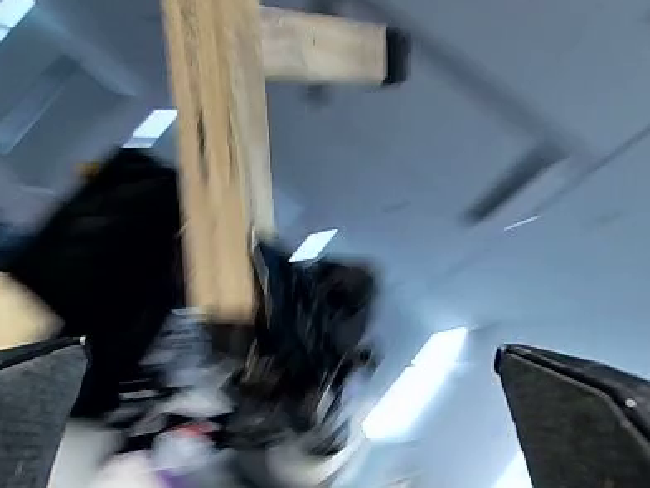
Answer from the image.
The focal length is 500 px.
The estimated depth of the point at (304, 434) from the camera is 25.3 centimeters.
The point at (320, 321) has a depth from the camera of 23.7 centimeters.
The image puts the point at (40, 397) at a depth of 7.7 centimeters.
